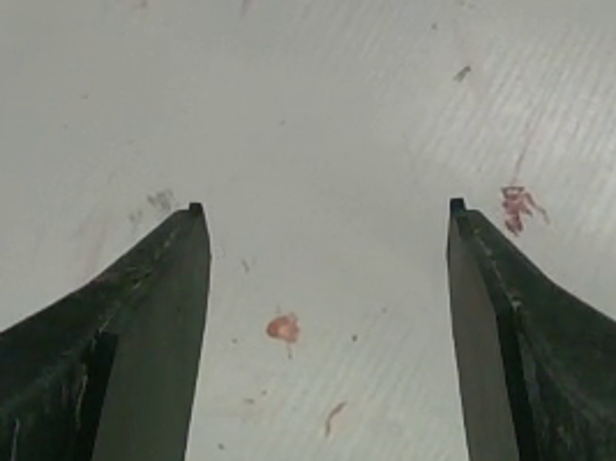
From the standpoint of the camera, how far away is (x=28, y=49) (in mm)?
408

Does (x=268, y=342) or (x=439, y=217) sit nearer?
(x=439, y=217)

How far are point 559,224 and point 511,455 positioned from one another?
19.3 cm

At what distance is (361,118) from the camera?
31.5 centimetres

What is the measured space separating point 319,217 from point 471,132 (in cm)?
6.2

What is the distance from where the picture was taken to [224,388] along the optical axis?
0.33 metres

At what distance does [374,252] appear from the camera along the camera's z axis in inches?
12.04

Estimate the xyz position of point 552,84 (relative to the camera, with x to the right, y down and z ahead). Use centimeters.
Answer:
(7.8, -4.6, 28.0)

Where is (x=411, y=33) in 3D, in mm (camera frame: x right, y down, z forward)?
(36, -69, 309)

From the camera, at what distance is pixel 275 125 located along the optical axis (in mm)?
333

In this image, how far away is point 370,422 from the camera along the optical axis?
29.9 centimetres

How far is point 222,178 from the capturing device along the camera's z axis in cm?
34.2

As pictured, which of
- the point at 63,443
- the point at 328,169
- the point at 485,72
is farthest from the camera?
the point at 328,169

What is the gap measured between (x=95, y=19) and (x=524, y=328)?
332 mm

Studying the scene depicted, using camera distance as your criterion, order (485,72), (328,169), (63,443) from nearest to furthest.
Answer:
(63,443), (485,72), (328,169)

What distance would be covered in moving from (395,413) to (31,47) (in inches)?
9.29

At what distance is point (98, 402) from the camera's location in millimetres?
91

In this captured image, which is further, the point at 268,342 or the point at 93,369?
the point at 268,342

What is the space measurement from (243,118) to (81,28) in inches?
4.00

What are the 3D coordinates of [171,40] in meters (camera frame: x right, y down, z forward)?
(-0.055, -0.077, 0.365)

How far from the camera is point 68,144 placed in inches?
15.24

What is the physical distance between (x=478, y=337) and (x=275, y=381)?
0.21 m

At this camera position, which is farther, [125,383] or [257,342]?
[257,342]
